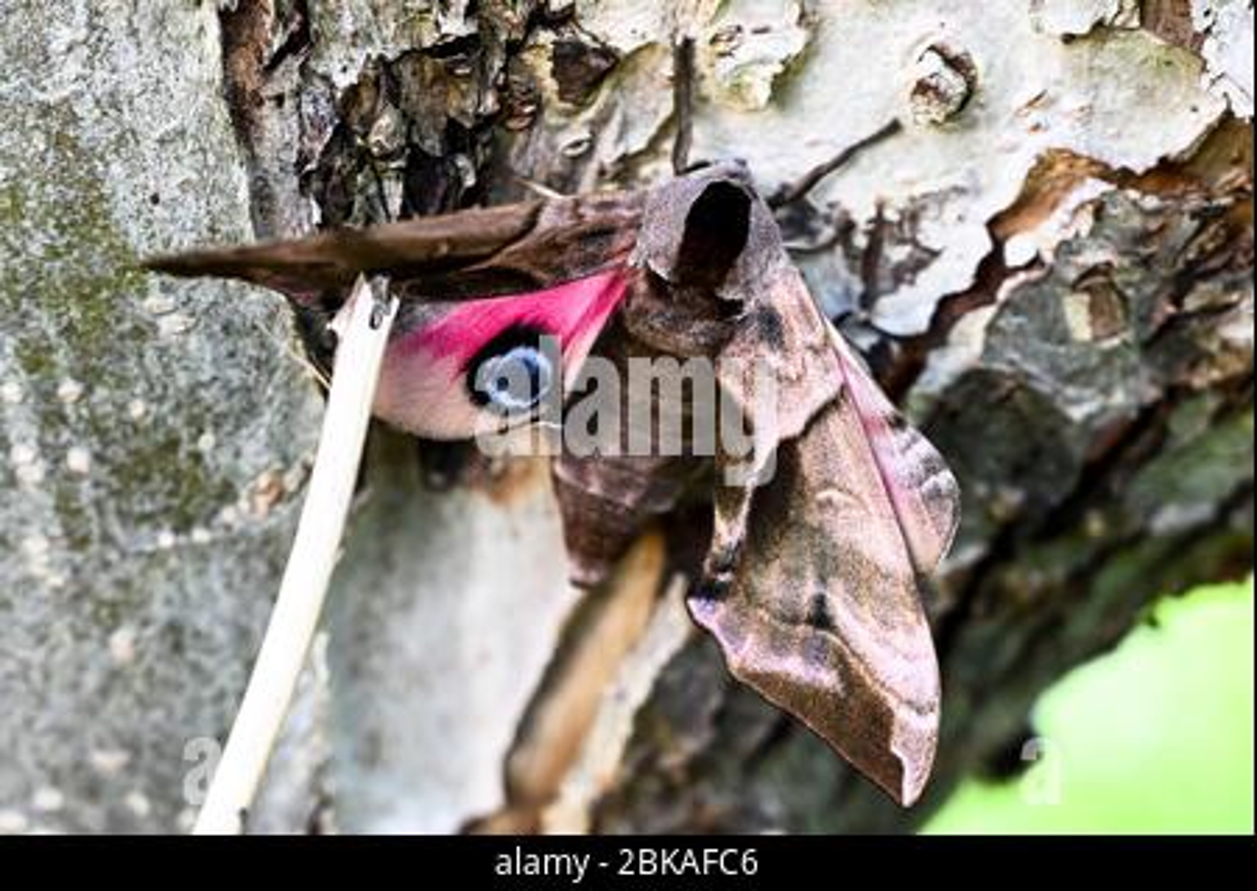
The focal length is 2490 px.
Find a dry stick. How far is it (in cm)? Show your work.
Location: (305, 562)
Edge pixels: (227, 830), (384, 283)
Span in the image = √((384 - 227)² + (830 - 283)²) = 569 px
Physical span ≈ 4.0 cm
Depth = focal length × physical span / span in the image = 2490 × 4.0 / 569 = 17.5 cm
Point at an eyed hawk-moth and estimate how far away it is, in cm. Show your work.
Location: (724, 308)
Edge pixels: (417, 219), (937, 666)
Span in the image = √((937 - 417)² + (666 - 219)²) = 686 px
Physical span ≈ 5.2 cm
Depth = focal length × physical span / span in the image = 2490 × 5.2 / 686 = 18.9 cm
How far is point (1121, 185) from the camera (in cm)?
19.3
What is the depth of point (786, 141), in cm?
19.4
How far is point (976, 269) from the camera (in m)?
0.199
